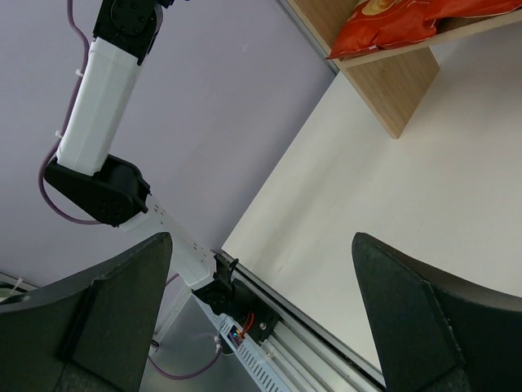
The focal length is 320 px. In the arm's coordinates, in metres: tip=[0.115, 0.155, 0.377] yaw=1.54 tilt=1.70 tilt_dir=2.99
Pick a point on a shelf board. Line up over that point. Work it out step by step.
Shelf board: pixel (452, 28)
Spot straight below the gripper: below the picture
Offset right in the picture ≈ 0.183 m
Offset up in the picture ≈ 0.332 m
Picture right, in the arm's axes = (cos(yaw), sin(yaw)) = (cos(1.54), sin(1.54)) = (0.031, 1.000)
Picture up, in the arm's axes = (-sin(yaw), cos(yaw)) = (-1.000, 0.031)
Move = offset right × picture right + offset up × picture up = 0.183 × (0.031, 1.000) + 0.332 × (-1.000, 0.031) = (-0.326, 0.193) m
New position = tip + move = (0.115, 0.155) + (-0.326, 0.193) = (-0.211, 0.348) m
Distance to move = √((-0.326)² + 0.193²) = 0.379 m
Lined up before moving (within 0.02 m)? 0.379 ≥ 0.02, so no
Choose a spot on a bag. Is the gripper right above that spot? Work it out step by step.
Bag: pixel (379, 24)
Spot straight below the gripper: below the picture
Offset right in the picture ≈ 0.128 m
Offset up in the picture ≈ 0.408 m
Picture right, in the arm's axes = (cos(yaw), sin(yaw)) = (cos(1.54), sin(1.54)) = (0.031, 1.000)
Picture up, in the arm's axes = (-sin(yaw), cos(yaw)) = (-1.000, 0.031)
Move = offset right × picture right + offset up × picture up = 0.128 × (0.031, 1.000) + 0.408 × (-1.000, 0.031) = (-0.404, 0.141) m
New position = tip + move = (0.115, 0.155) + (-0.404, 0.141) = (-0.289, 0.296) m
Distance to move = √((-0.404)² + 0.141²) = 0.428 m
Lined up (within 0.02 m)? 0.428 ≥ 0.02, so no
